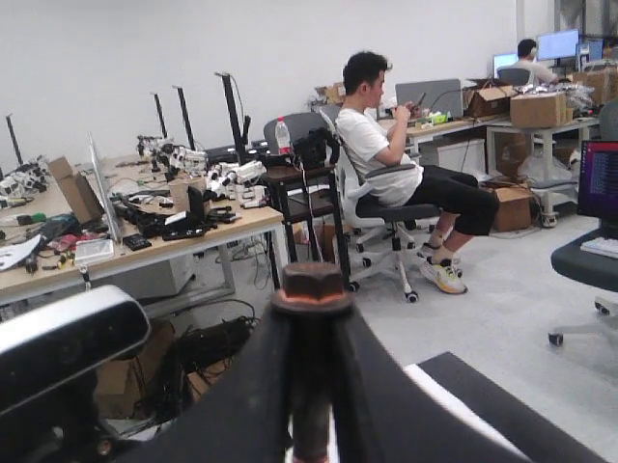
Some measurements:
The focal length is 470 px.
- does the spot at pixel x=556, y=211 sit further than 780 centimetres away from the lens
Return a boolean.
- false
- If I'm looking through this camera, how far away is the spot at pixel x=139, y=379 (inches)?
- 71.2 inches
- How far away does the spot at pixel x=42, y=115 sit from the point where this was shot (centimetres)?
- 376.5 centimetres
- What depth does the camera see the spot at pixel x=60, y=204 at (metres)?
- 2.579 metres
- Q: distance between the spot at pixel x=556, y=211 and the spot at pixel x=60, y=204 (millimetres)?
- 3051 millimetres
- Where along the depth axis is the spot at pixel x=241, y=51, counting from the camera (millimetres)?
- 4273 millimetres
